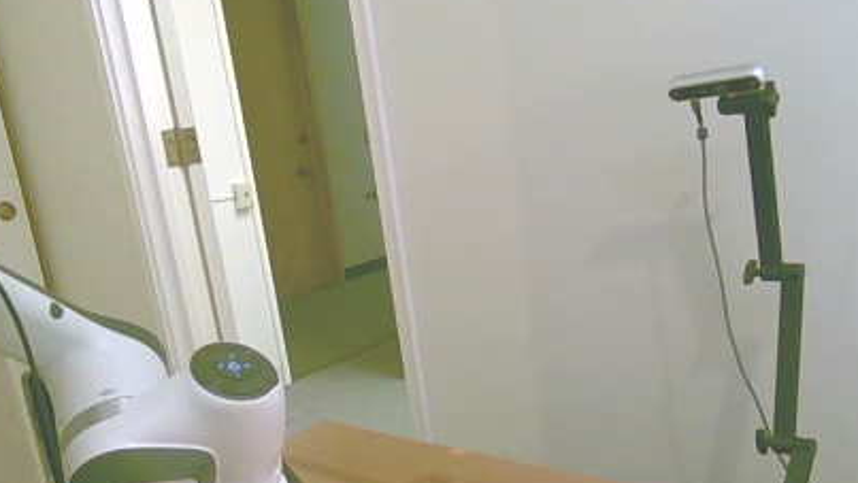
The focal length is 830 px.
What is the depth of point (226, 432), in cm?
65.5
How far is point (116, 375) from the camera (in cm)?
67.6
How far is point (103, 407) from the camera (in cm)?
64.9
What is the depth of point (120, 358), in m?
0.69
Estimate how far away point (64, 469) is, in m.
0.64
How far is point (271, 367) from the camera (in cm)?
68.6
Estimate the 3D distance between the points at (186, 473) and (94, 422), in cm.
8.0
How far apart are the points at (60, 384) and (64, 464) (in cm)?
7.8
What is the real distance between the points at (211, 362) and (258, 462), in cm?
9.5
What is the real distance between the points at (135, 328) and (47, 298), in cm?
8.6
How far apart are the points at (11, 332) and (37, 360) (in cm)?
4.2
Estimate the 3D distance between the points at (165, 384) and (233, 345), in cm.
6.2
